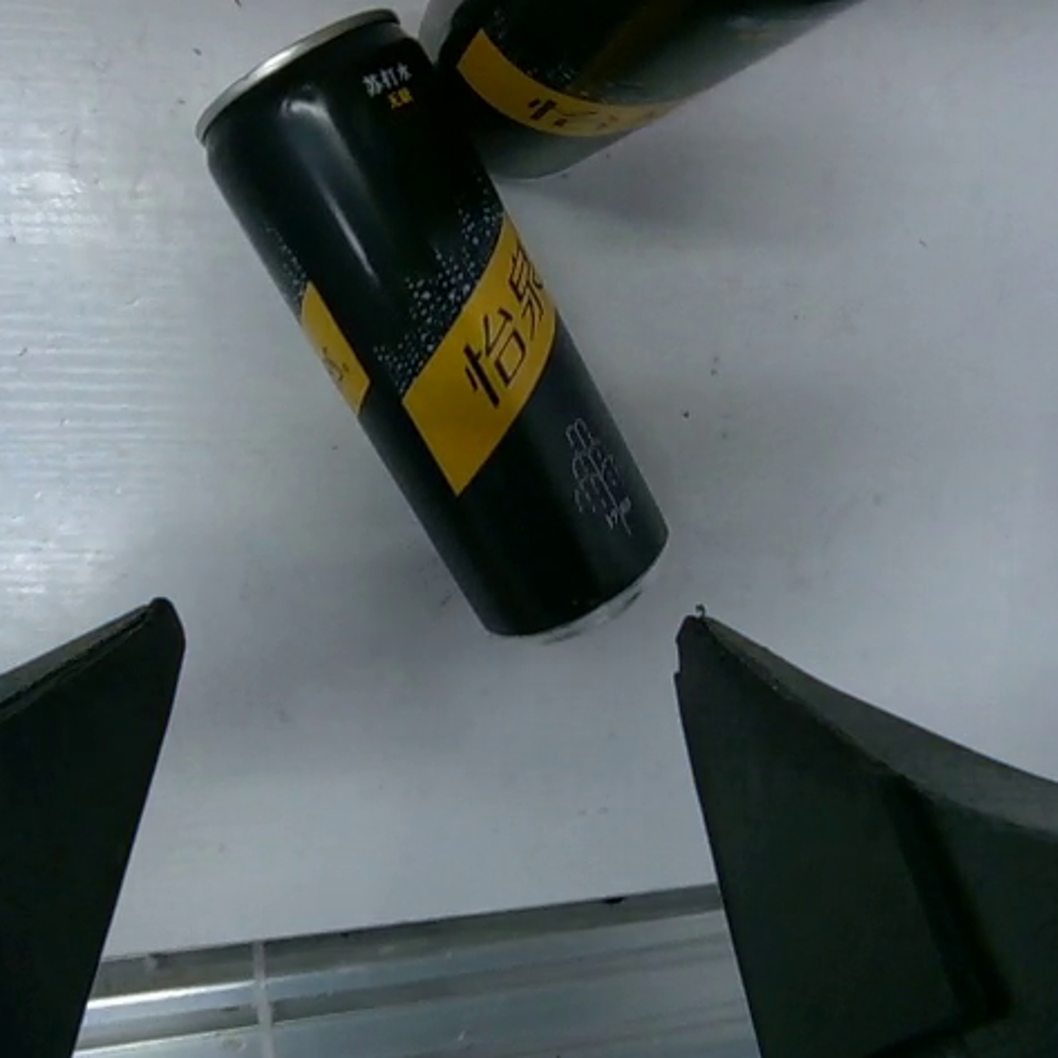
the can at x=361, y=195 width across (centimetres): 5
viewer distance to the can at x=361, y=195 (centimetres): 18
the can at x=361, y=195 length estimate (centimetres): 14
